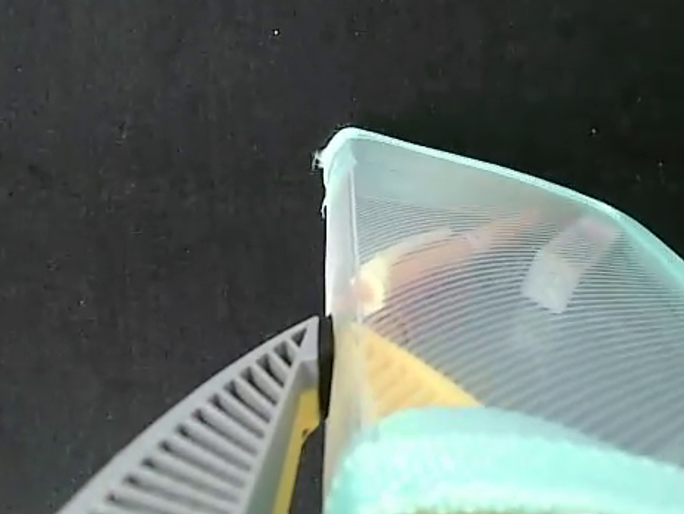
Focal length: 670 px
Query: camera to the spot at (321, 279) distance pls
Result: about 27 cm
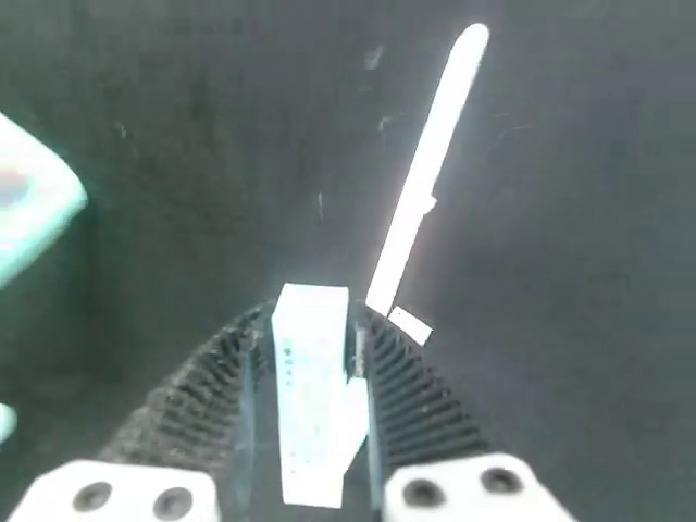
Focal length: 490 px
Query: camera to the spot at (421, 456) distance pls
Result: about 8 cm
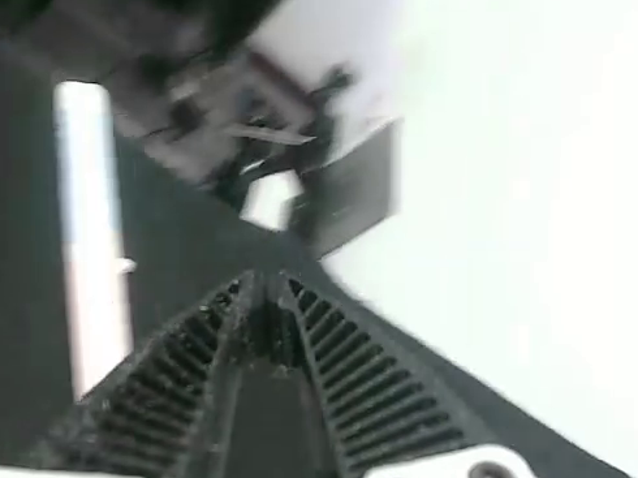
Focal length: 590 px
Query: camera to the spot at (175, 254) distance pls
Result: about 22 cm
